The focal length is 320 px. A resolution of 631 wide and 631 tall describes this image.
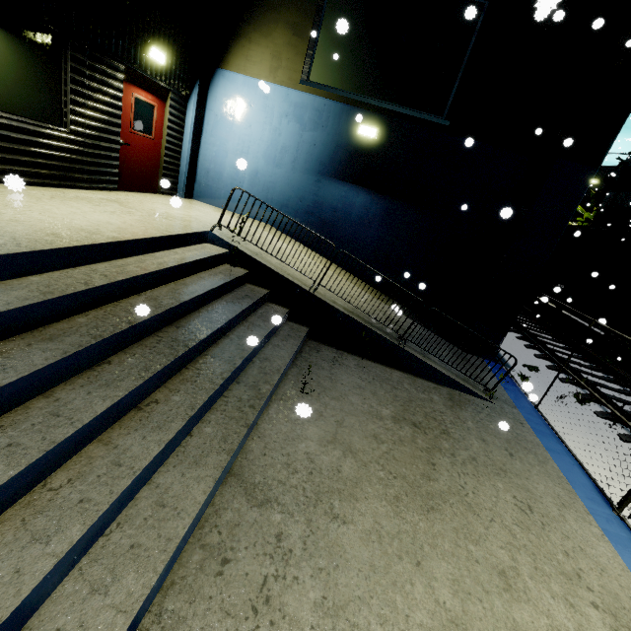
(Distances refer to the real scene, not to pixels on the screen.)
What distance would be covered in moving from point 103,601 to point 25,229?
3.75 meters

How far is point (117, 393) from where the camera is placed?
278 centimetres

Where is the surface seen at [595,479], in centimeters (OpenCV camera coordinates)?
(426, 249, 479)

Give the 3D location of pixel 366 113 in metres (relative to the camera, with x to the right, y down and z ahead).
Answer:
(1.32, -5.23, 8.18)

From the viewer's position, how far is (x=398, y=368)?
643 cm

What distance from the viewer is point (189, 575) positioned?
2336 mm

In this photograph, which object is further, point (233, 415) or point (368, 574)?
point (233, 415)

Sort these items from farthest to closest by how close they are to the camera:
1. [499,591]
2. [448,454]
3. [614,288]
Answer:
1. [614,288]
2. [448,454]
3. [499,591]

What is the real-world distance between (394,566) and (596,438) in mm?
5931

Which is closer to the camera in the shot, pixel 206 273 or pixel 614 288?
pixel 206 273

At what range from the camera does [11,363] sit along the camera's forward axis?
95.1 inches

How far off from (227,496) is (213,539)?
40cm

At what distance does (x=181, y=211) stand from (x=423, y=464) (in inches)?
278

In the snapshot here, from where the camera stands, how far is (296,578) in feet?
8.25

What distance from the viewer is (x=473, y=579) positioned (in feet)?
9.57

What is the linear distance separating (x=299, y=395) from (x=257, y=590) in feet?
8.19

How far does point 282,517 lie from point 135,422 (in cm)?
161

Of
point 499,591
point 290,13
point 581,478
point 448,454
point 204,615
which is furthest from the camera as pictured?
point 290,13

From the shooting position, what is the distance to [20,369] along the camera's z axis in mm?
2389

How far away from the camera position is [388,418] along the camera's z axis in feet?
15.8

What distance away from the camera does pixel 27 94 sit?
505 centimetres

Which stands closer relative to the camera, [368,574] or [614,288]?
[368,574]

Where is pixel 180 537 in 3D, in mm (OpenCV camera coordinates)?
(-993, 1641, 2328)
